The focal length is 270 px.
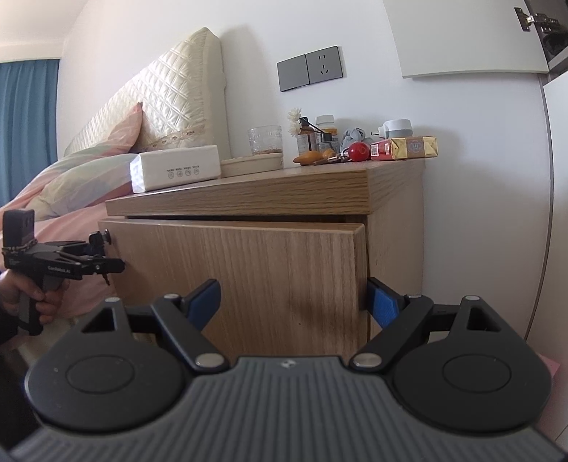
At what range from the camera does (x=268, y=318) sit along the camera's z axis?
0.503 feet

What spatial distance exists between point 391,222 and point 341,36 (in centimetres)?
57.3

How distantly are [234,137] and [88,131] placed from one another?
103.8cm

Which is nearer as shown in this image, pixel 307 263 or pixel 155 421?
pixel 155 421

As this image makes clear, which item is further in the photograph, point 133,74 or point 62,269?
point 133,74

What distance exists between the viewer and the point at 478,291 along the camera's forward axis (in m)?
0.502

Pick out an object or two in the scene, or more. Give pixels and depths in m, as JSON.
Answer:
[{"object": "tabletop", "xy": [285, 185], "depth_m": 0.145}]

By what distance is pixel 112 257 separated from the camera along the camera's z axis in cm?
32.5

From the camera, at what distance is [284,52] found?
59.5 cm

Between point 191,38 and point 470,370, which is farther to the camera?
point 191,38

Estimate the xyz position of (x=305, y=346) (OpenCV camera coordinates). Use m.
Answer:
(0.012, 0.065, 0.142)

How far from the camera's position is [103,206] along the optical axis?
1.576 ft

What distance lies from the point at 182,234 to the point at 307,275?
0.317 ft

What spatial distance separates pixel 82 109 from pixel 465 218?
2311 mm

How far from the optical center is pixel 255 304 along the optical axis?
0.514 ft

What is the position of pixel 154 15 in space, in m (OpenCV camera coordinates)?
(-0.595, -0.958, 0.807)

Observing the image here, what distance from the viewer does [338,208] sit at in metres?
0.132

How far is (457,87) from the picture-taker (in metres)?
0.414
